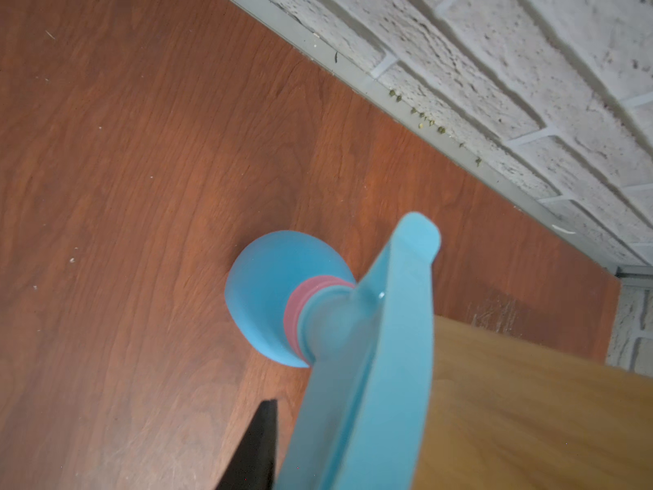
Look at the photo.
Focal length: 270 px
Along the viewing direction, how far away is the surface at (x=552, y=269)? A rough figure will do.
around 42 cm
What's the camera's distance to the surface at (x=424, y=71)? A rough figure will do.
around 28 cm
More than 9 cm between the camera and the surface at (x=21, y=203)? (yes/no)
yes
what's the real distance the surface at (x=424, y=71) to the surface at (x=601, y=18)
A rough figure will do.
around 12 cm
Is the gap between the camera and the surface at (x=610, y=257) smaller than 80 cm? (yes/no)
yes
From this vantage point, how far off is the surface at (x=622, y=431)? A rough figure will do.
around 9 cm
